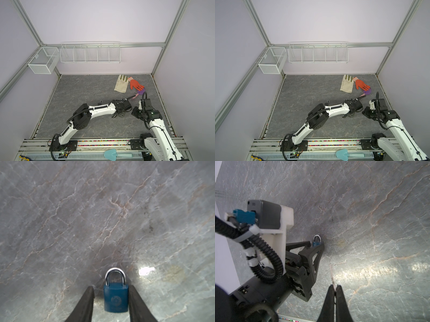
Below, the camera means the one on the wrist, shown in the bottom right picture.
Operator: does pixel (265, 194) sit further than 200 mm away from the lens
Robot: yep
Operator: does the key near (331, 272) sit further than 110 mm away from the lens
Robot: yep
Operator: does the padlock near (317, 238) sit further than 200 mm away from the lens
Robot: yep
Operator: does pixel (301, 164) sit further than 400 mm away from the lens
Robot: nope
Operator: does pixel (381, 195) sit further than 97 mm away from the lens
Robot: yep
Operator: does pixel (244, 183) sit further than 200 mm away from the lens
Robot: yep
